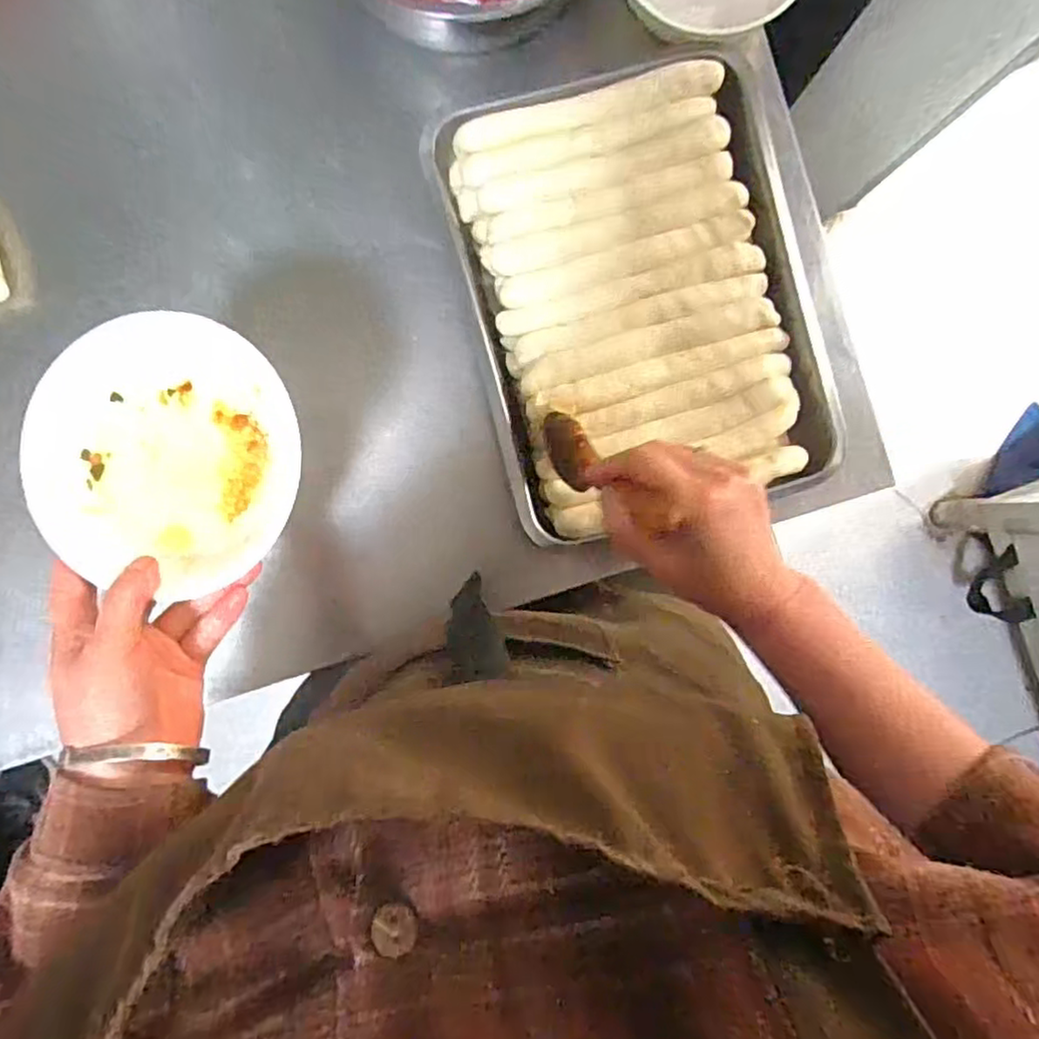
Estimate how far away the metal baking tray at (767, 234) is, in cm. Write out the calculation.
Edges: (480, 107), (588, 542)
Real size ≈ 34.1 cm
Apparent size = √((588 − 480)² + (542 − 107)²) = 448 px
Focal length ≈ 670 px
Distance = focal length × real size / apparent size = 670 × 34.1 / 448 = 51.0 cm
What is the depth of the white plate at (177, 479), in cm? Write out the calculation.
Edges: (160, 309), (160, 611)
Real size ≈ 16.1 cm
Apparent size = 611 − 309 = 302 px
Distance = focal length × real size / apparent size = 670 × 16.1 / 302 = 35.7 cm
